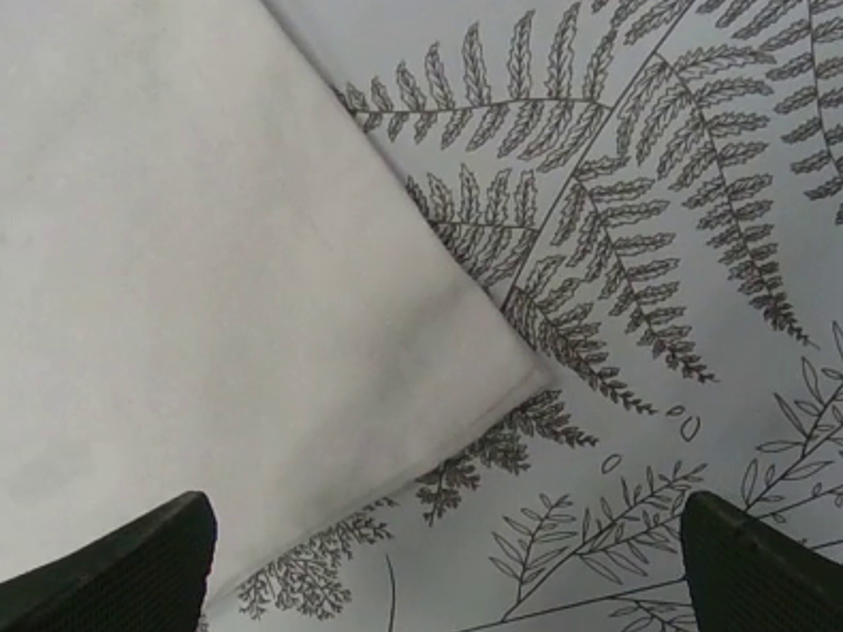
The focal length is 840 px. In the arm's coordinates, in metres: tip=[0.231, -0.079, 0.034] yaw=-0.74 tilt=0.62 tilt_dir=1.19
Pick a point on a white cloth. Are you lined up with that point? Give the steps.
White cloth: pixel (99, 267)
Going straight down, the gripper lands at: (477, 463)
Gap right in the image ≈ -0.083 m
Gap up in the image ≈ 0.036 m
Image right, in the arm's axes = (cos(yaw), sin(yaw)) = (cos(-0.74), sin(-0.74)) = (0.738, -0.674)
Image up, in the arm's axes = (-sin(yaw), cos(yaw)) = (0.674, 0.738)
Move = gap right · image right + gap up · image up = -0.083 · (0.738, -0.674) + 0.036 · (0.674, 0.738) = (-0.037, 0.083) m
New position = tip + move = (0.231, -0.079) + (-0.037, 0.083) = (0.194, 0.004) m
Length of the move = √((-0.037)² + 0.083²) = 0.091 m
Lined up (within 0.02 m)? 0.091 ≥ 0.02, so no
